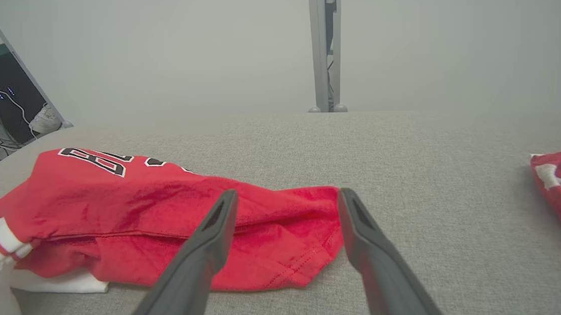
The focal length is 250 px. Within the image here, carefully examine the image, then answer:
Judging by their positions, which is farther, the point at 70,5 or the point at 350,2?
the point at 70,5

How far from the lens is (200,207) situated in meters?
0.210

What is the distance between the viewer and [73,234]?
0.623ft

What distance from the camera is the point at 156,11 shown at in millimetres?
667

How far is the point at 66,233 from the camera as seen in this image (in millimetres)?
188

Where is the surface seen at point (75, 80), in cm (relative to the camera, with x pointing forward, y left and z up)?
(85.3, 69.6, 26.1)

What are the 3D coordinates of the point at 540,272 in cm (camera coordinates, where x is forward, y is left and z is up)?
(16.2, -18.7, -8.3)

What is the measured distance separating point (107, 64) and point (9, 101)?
1274 mm

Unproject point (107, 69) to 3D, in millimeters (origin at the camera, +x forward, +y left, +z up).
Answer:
(802, 549, 278)

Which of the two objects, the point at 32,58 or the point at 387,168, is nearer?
the point at 387,168

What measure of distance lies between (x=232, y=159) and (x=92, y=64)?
768mm

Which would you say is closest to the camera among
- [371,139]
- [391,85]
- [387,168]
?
[387,168]

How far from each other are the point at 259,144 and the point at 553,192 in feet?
1.000

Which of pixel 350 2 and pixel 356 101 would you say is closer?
pixel 350 2

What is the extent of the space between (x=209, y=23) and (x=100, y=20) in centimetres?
32.7

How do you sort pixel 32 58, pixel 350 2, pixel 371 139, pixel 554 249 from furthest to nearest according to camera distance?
1. pixel 32 58
2. pixel 350 2
3. pixel 371 139
4. pixel 554 249

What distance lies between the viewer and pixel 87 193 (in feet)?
0.668

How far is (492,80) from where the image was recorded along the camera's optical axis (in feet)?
1.951

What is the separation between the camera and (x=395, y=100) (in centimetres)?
68.2

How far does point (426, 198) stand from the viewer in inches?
9.08

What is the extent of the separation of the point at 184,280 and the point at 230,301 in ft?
0.465

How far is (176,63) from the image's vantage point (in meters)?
0.742

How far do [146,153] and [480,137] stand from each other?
1.510 ft
